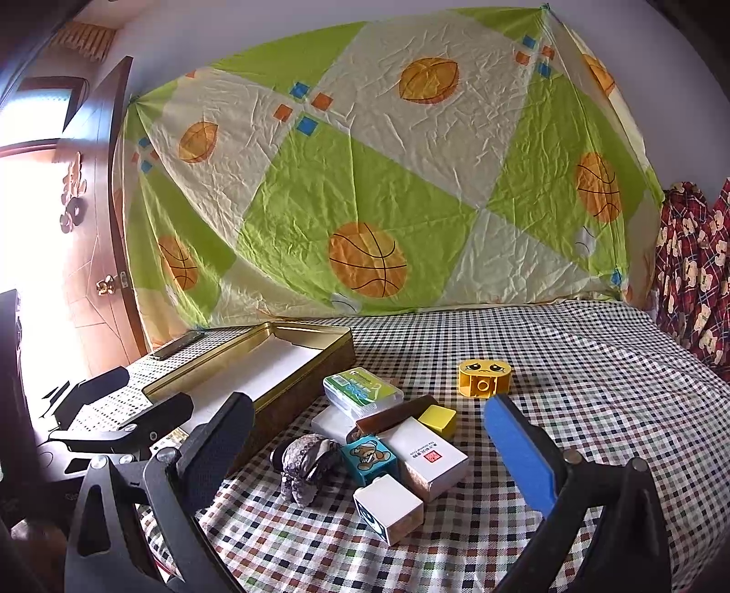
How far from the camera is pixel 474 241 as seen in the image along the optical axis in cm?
50.5

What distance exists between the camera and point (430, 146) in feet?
1.512

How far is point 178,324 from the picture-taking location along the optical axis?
705 millimetres

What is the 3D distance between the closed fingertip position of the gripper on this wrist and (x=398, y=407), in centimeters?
13.9

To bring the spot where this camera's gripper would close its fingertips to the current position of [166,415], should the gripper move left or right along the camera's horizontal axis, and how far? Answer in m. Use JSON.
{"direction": "left", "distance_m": 0.109}

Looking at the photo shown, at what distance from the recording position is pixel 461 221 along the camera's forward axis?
497mm

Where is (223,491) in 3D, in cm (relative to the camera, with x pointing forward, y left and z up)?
(19.1, 13.1, -16.1)

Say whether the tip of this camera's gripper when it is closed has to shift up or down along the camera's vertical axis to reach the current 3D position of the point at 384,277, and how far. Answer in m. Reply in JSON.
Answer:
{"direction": "up", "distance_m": 0.109}

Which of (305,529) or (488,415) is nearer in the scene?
(488,415)

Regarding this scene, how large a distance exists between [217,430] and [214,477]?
16 millimetres

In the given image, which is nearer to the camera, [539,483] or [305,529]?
[539,483]

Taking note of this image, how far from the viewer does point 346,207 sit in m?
0.521

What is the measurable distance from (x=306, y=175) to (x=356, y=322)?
32.6 cm

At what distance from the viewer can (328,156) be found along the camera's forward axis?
0.493 m

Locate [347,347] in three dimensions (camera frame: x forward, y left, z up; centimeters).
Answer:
(40.6, 3.1, -4.9)

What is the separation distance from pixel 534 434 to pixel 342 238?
1.693 feet

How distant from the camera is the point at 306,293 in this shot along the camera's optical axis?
0.615m

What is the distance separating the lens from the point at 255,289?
0.631 m

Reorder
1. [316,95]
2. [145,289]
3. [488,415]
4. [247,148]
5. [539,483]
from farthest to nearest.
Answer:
[145,289] > [247,148] > [316,95] > [488,415] > [539,483]

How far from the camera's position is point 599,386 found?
246mm

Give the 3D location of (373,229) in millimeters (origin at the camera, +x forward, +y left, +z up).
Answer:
(529, -11, 164)

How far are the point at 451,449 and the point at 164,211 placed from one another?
2.669 feet

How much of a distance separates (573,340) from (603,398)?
0.160 meters

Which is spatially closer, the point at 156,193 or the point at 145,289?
the point at 156,193

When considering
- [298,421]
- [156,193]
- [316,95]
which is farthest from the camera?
[156,193]

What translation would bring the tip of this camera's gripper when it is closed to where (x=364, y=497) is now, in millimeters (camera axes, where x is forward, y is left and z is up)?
(29, 4, -86)

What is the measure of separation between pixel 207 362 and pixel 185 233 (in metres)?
0.408
